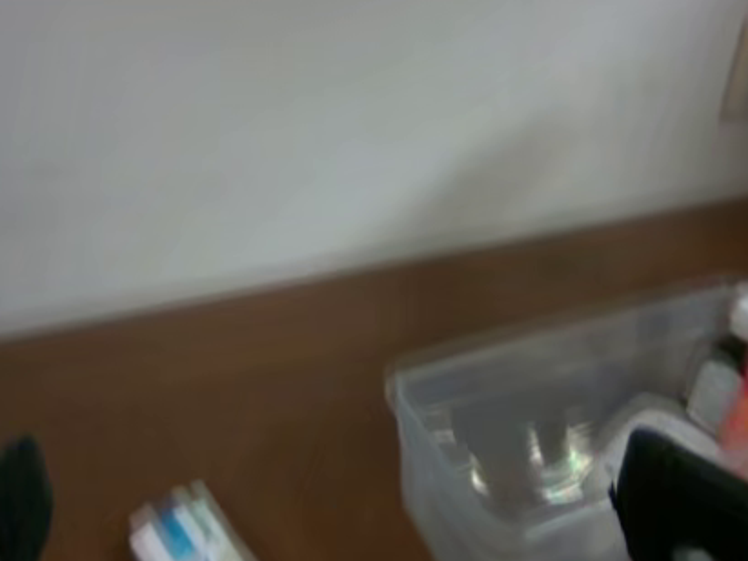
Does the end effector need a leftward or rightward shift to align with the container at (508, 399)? right
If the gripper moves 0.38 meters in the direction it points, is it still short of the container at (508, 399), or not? no
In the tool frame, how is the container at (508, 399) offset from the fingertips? 0.121 meters to the right, then 0.205 meters down, then 0.260 meters forward
